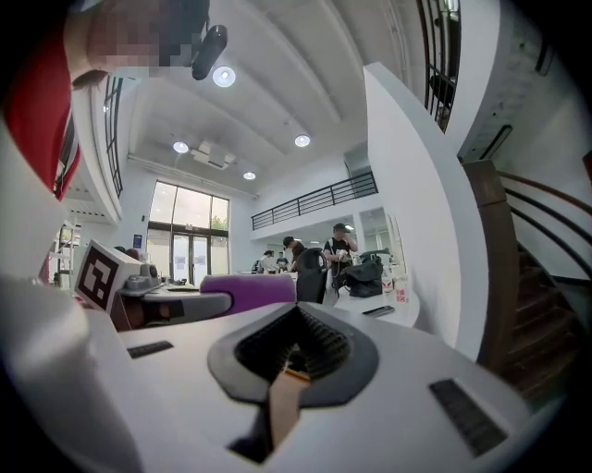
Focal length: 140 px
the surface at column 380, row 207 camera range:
138.0in
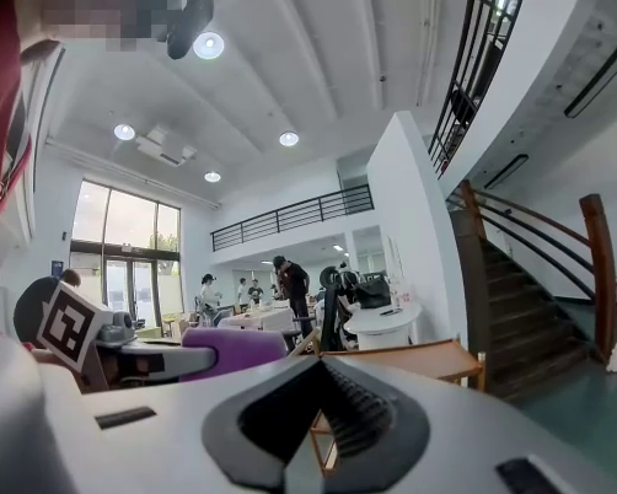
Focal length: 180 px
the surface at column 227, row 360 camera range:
6.8in
